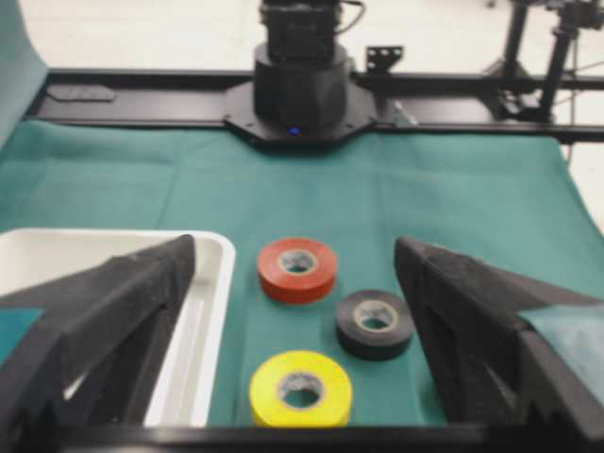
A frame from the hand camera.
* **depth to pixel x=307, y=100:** 29.9 in
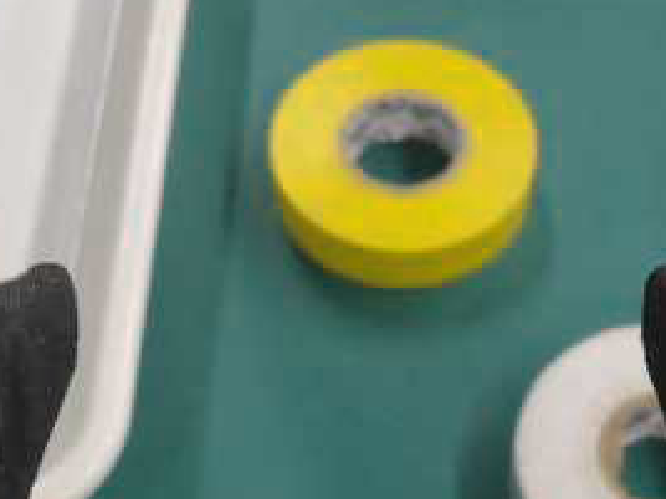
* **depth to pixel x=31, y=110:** 18.7 in
